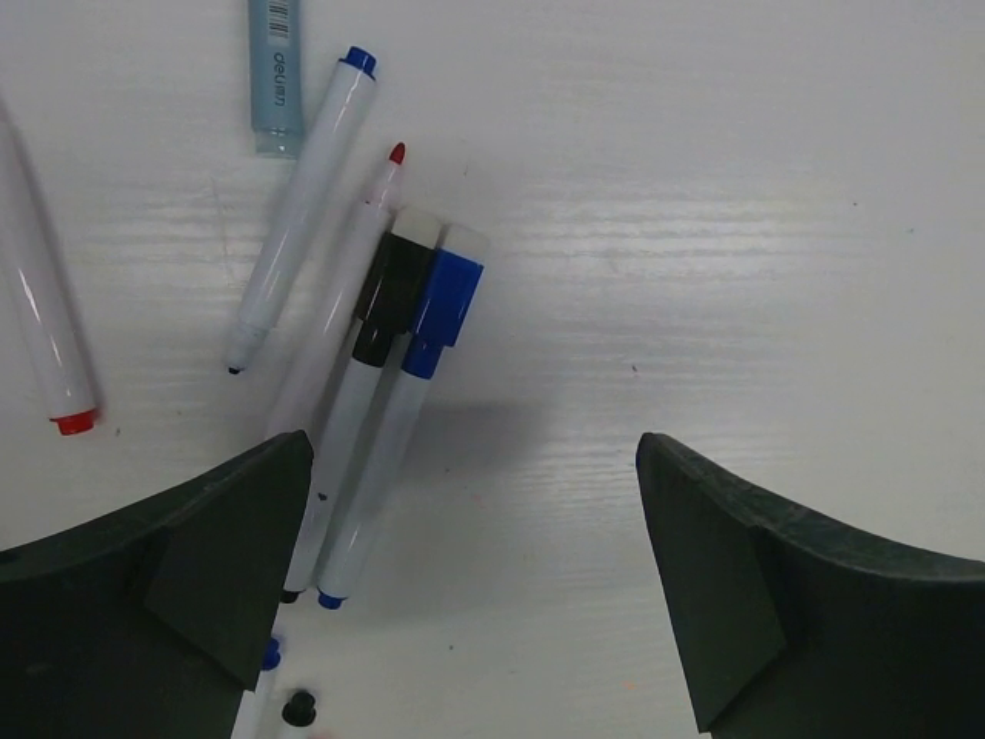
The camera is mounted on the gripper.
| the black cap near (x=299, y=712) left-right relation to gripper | Left |
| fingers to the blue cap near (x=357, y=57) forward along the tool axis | 6.6 cm |
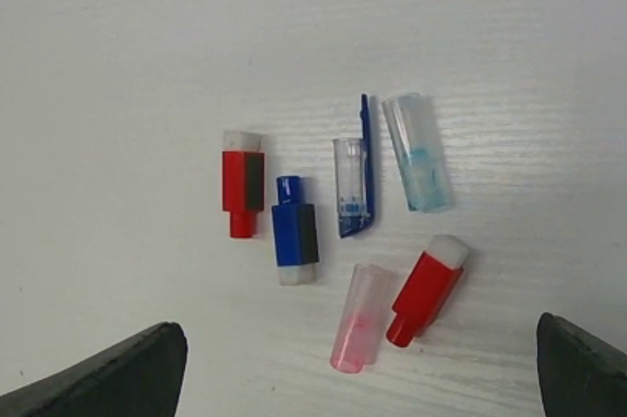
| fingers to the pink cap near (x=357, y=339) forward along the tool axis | 3.5 cm |
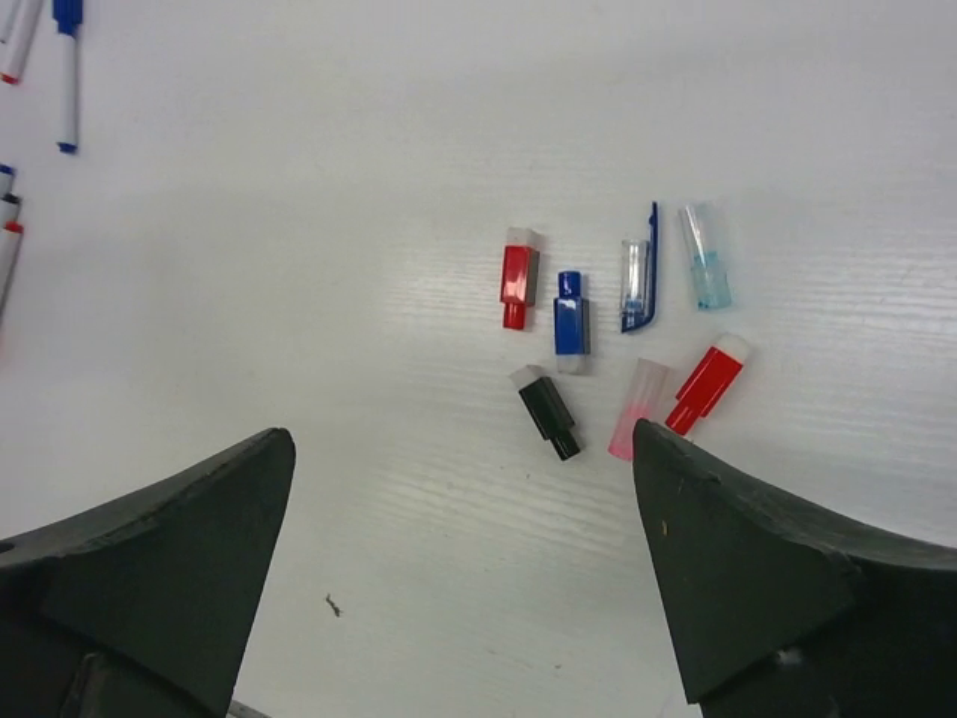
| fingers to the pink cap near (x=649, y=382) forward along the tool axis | 5.6 cm |
